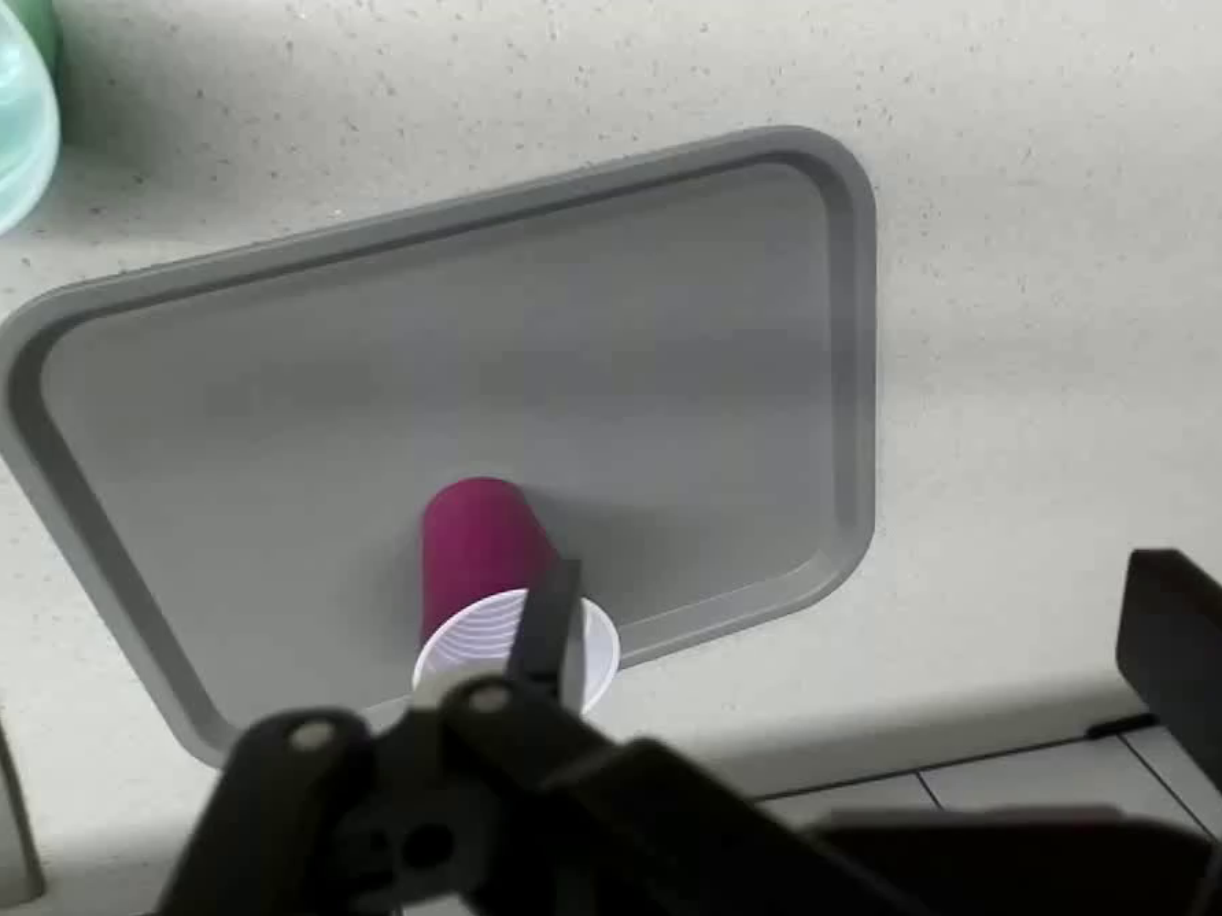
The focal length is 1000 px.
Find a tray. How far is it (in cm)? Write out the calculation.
Pixel: (656, 343)
Endpoints: (57, 545), (875, 357)
Apparent size = √((875 − 57)² + (545 − 357)²) = 839 px
Physical size ≈ 41.5 cm
Depth = focal length × physical size ÷ apparent size = 1000 × 41.5 ÷ 839 = 49.5 cm
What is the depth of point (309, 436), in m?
0.482
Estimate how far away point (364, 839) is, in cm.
10.2
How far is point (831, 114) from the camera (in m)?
0.480
